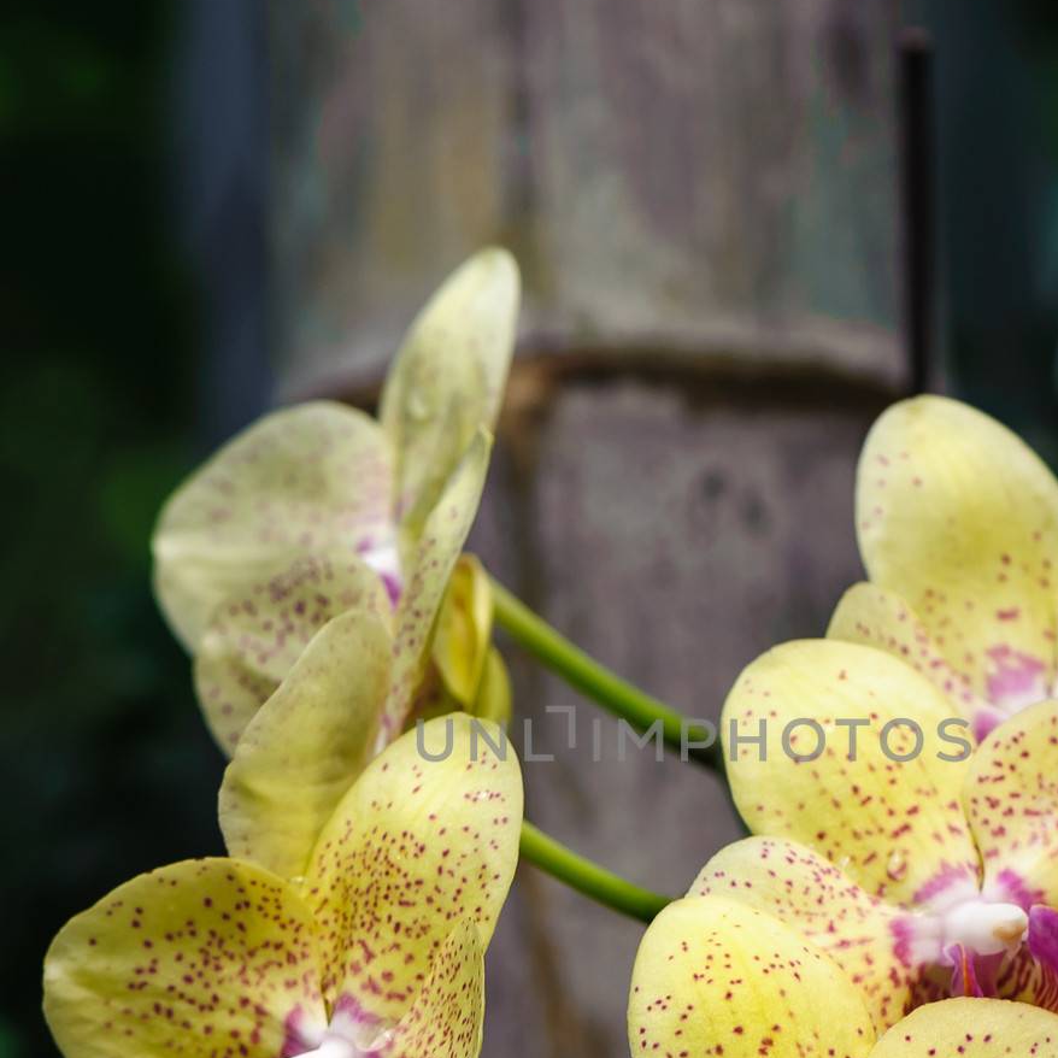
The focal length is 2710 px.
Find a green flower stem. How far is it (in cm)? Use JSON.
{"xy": [604, 682], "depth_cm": 38.5}
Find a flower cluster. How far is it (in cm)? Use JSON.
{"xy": [780, 994], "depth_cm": 31.9}
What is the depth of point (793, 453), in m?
0.51
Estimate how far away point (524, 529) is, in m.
0.50
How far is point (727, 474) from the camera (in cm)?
50.5
